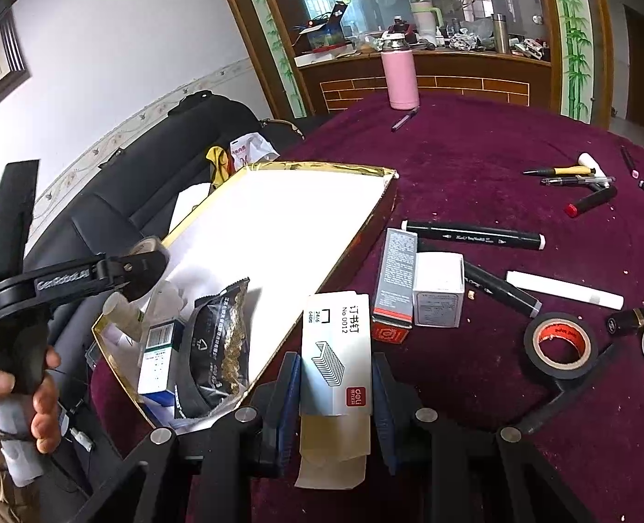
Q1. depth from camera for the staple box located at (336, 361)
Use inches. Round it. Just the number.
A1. 4

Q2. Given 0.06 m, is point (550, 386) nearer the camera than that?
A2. no

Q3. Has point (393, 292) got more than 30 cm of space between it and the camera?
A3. no

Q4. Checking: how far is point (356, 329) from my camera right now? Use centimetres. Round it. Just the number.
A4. 12

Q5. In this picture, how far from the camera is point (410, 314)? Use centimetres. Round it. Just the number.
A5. 18

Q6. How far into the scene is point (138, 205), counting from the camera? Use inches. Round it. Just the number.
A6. 37

